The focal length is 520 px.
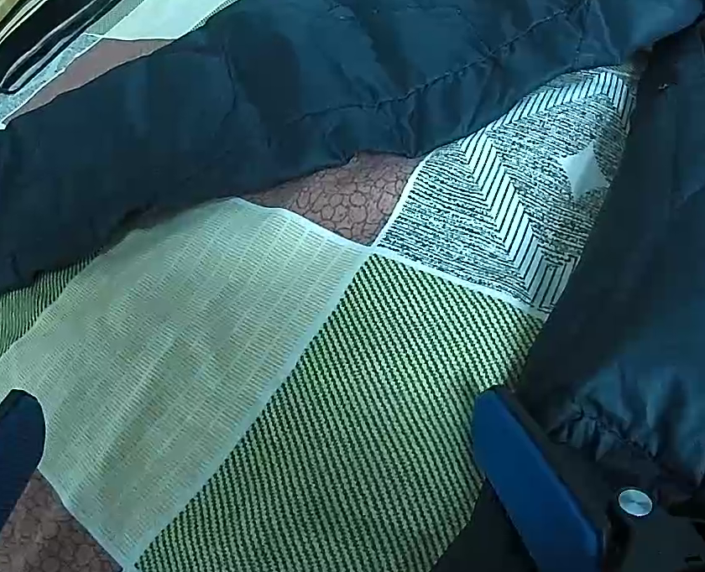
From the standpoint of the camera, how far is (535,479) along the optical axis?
0.085 meters

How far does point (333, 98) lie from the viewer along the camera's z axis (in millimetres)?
174

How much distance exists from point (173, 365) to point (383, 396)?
59 mm

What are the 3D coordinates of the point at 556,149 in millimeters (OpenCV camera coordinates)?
(65, -41, 151)

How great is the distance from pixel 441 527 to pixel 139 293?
0.372 feet

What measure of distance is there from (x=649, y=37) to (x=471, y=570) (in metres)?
0.168

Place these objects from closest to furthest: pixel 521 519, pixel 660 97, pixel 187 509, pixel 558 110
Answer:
pixel 521 519 < pixel 187 509 < pixel 660 97 < pixel 558 110

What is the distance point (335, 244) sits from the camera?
147 mm

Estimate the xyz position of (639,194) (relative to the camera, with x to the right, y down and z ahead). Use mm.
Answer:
(75, -22, 118)

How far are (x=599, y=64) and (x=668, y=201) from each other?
68 mm

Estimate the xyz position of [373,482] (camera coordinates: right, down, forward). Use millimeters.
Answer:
(6, 42, 107)

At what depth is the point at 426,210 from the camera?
148 mm

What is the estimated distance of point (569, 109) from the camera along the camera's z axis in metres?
0.159

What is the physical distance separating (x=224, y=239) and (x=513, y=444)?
0.107 metres

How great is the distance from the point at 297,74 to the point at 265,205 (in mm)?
59

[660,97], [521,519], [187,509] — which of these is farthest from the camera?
[660,97]

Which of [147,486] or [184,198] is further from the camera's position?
[184,198]

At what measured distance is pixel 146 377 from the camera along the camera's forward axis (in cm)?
13.5

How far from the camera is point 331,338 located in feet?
0.426

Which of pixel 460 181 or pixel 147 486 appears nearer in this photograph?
pixel 147 486

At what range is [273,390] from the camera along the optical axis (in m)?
0.125

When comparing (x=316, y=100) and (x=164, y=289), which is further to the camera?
(x=316, y=100)

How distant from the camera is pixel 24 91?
0.997ft
